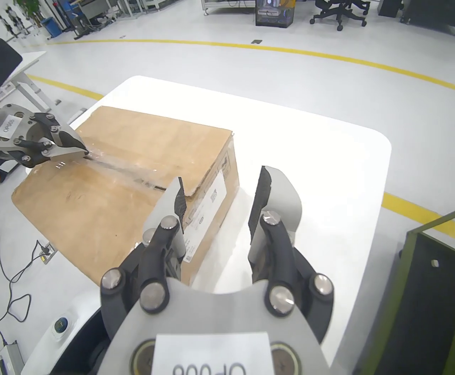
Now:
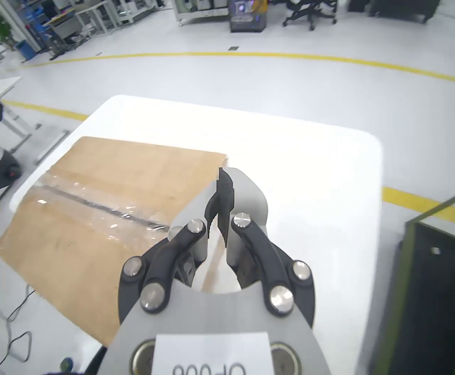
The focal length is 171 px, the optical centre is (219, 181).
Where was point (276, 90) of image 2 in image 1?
[294, 88]
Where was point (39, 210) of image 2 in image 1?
[55, 167]
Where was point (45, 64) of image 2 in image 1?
[69, 43]
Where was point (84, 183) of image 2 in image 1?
[98, 148]
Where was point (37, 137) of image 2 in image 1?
[56, 113]
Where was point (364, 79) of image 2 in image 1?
[387, 86]
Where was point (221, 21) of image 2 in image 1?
[247, 13]
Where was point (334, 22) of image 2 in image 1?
[364, 24]
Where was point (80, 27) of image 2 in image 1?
[107, 9]
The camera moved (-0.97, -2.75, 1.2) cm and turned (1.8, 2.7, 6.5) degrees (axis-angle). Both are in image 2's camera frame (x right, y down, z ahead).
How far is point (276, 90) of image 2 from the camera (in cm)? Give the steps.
Match in image 1: (294, 88)
Lens distortion: small
Corrected for the turn = (294, 88) rotated by (-1.8, -2.7, -6.5) degrees = (273, 89)
Parallax in x = 273 - 276 = -3 px, too small to triangulate
Depth ≈ 150.0 cm
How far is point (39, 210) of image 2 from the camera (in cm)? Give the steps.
Match in image 1: (55, 167)
Lens distortion: too large to triangulate
Depth ≈ 24.6 cm
